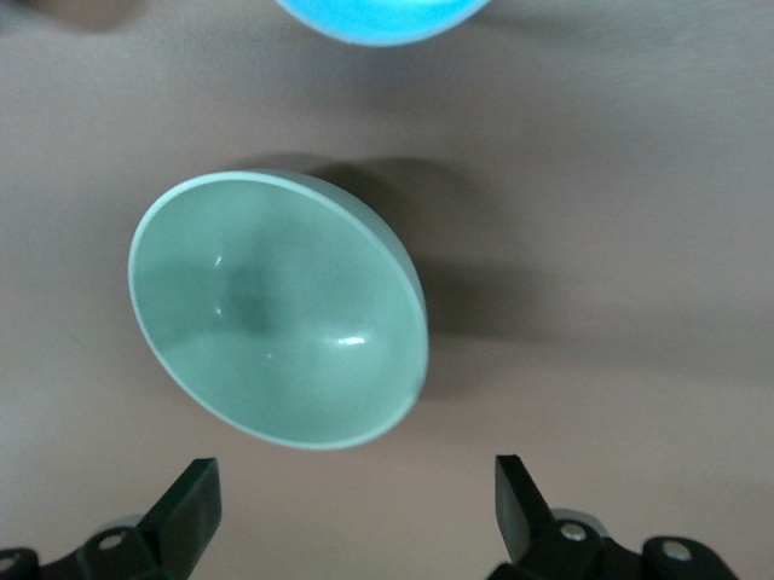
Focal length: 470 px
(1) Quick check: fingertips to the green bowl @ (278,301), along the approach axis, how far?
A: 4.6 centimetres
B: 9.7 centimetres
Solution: B: 9.7 centimetres
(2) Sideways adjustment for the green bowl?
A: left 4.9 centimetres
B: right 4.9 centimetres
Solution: A: left 4.9 centimetres
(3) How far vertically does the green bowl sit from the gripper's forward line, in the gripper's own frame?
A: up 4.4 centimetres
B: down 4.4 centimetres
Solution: A: up 4.4 centimetres
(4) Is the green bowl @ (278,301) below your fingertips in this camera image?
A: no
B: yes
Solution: A: no
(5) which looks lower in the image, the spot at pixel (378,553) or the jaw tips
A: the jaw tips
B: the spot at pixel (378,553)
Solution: B: the spot at pixel (378,553)
